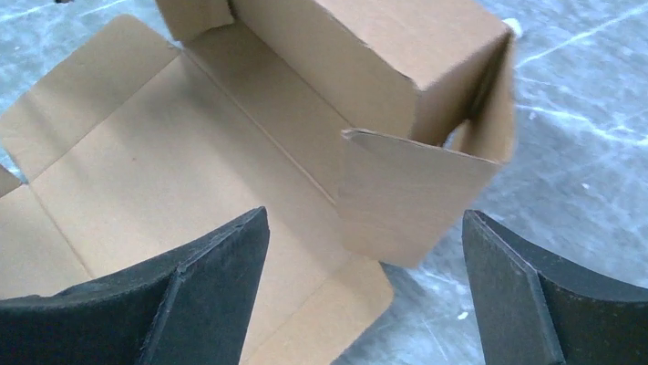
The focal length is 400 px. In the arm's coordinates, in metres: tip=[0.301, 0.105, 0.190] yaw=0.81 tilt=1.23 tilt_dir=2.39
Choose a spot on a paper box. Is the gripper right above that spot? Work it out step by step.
Paper box: pixel (275, 150)
Spot straight below the gripper: (380, 267)
Error right in the image ≈ -0.092 m
Error up in the image ≈ 0.102 m
Image right, in the arm's axes = (cos(yaw), sin(yaw)) = (cos(0.81), sin(0.81)) = (0.689, 0.724)
Image up, in the arm's axes = (-sin(yaw), cos(yaw)) = (-0.724, 0.689)
Move = error right · image right + error up · image up = -0.092 · (0.689, 0.724) + 0.102 · (-0.724, 0.689) = (-0.137, 0.004) m
New position = tip + move = (0.301, 0.105) + (-0.137, 0.004) = (0.164, 0.109) m
Distance to move = √((-0.137)² + 0.004²) = 0.137 m
Lined up (within 0.02 m)? 0.137 ≥ 0.02, so no
